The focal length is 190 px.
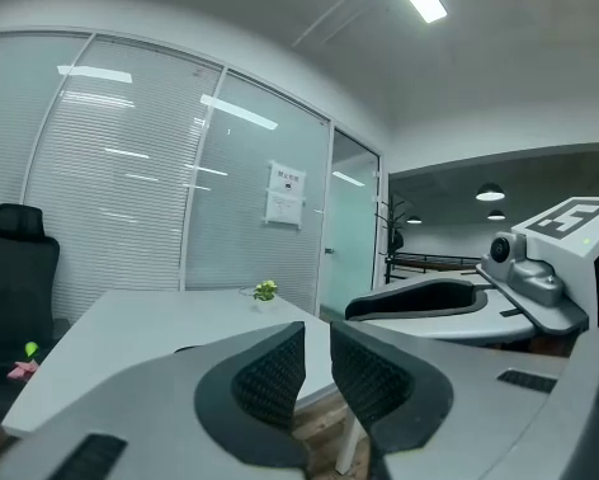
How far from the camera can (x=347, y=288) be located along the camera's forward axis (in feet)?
6.477

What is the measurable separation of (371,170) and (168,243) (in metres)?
2.166

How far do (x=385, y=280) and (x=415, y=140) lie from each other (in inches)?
71.75

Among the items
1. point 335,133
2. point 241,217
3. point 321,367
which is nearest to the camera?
point 321,367

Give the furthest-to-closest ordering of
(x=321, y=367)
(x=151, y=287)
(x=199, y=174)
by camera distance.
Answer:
(x=199, y=174), (x=151, y=287), (x=321, y=367)

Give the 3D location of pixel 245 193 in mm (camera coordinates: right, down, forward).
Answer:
(-373, -315, 1279)

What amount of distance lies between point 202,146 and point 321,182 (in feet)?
3.258

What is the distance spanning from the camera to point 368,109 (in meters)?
2.013

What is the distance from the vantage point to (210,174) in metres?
1.139

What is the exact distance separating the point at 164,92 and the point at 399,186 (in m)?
2.866

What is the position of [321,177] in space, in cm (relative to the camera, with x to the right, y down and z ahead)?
(19.3, -56.0, 164.0)

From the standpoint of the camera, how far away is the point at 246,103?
122.1cm

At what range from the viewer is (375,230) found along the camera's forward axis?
2.199m

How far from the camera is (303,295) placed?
62.56 inches

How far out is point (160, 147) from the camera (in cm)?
95.2

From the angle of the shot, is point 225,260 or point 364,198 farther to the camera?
point 364,198

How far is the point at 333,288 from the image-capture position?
73.18 inches

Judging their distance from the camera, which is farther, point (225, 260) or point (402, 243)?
point (402, 243)

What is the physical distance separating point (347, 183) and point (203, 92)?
1505 mm

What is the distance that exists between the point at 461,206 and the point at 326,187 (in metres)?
2.711

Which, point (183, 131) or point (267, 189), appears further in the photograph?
point (267, 189)

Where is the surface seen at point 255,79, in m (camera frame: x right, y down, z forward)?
(-0.366, -1.239, 1.207)

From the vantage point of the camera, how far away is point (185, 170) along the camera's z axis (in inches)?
41.51
